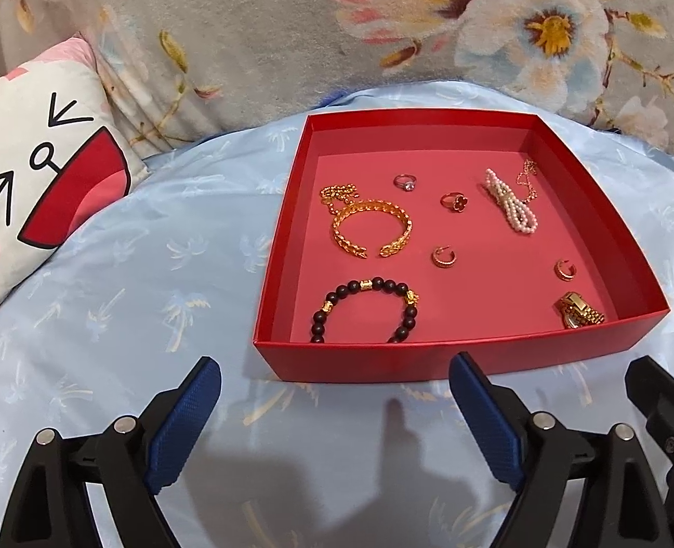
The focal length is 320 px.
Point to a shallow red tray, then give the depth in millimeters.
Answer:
(384, 359), 140 millimeters

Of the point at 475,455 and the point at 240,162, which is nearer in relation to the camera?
the point at 475,455

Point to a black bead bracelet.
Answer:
[366, 307]

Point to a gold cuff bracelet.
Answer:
(371,234)

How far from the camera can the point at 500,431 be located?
0.225 ft

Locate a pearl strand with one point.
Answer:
(511, 200)

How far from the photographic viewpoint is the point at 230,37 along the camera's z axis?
29.8cm

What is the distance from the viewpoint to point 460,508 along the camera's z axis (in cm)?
11.2

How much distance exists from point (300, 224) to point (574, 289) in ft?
0.693

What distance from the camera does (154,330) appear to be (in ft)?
0.676

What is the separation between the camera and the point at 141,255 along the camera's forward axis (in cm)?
27.3

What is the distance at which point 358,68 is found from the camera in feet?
1.102

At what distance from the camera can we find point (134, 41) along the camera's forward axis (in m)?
0.289

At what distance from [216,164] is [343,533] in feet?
1.206

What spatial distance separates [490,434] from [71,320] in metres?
0.322

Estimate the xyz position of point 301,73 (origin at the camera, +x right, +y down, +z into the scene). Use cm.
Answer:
(-4.4, -25.4, 34.5)

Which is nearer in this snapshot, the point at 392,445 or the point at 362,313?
the point at 392,445

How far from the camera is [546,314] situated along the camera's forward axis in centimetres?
17.8

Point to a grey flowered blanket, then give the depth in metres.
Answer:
(384, 23), 0.278 metres

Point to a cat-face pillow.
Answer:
(20, 190)

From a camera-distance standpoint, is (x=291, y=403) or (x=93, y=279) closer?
(x=291, y=403)

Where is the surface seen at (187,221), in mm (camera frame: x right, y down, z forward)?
(-151, -53, 294)

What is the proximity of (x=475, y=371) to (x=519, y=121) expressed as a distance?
0.963 ft
